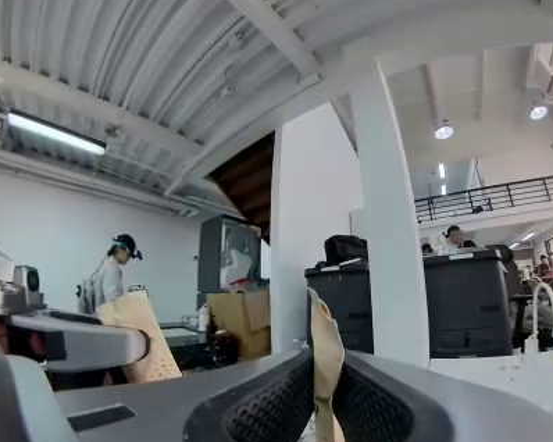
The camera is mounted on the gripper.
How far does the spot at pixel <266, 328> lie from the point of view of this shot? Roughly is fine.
143cm.
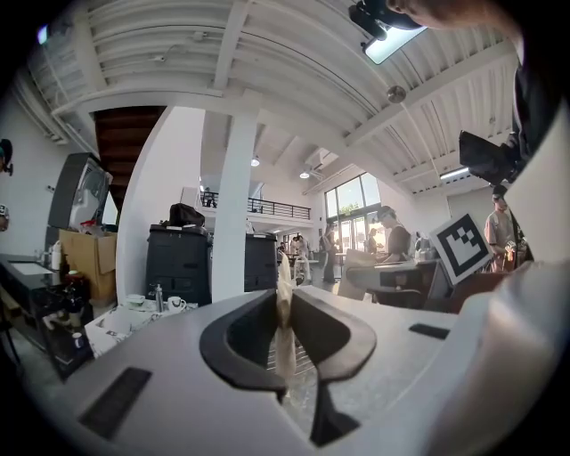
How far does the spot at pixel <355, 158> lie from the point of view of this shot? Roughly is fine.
195cm.
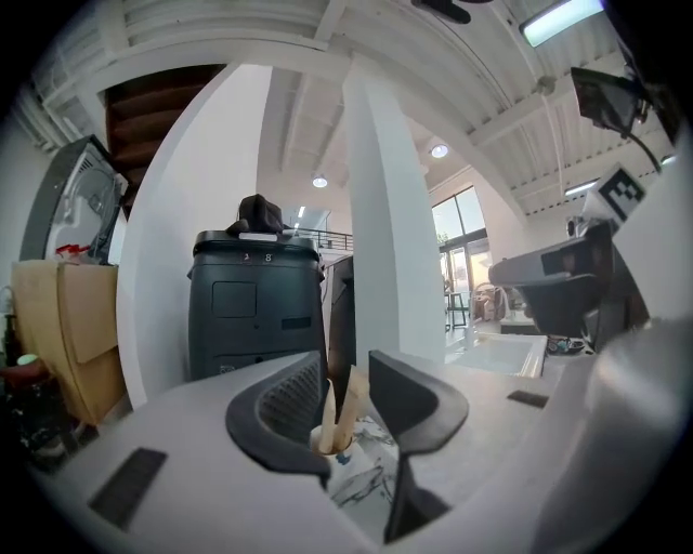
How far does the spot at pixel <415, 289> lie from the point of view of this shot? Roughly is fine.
42cm.
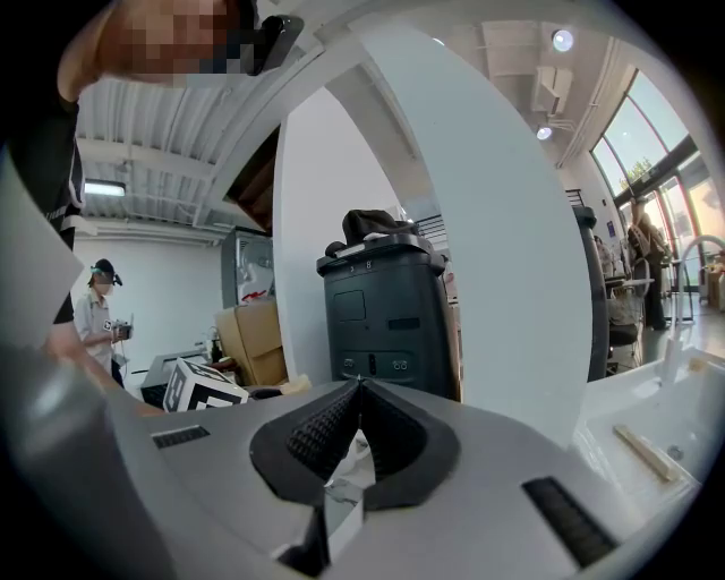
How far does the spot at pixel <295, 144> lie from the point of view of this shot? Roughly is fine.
93cm.
